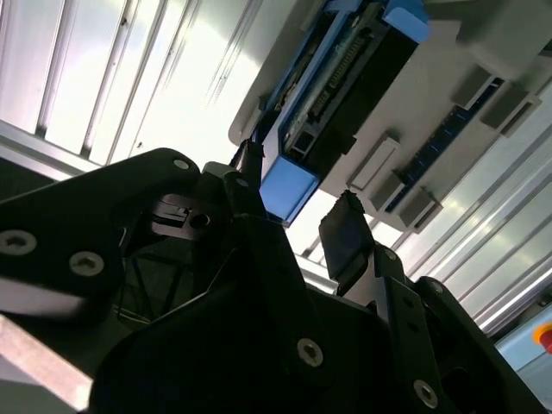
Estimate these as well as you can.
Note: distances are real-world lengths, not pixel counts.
| spatial distance point (546, 176) to point (300, 258) | 25.2 centimetres |
| est. distance point (427, 354) to point (504, 339) | 42.2 centimetres |
| depth order point (241, 242) vs point (369, 207) - farther | Point (369, 207) |
| point (504, 339) depth | 40.3 centimetres |
| point (427, 354) distance from viewpoint | 7.8 centimetres |
| distance camera to point (546, 176) | 32.5 centimetres |
| point (249, 239) depth estimate | 8.4 centimetres |
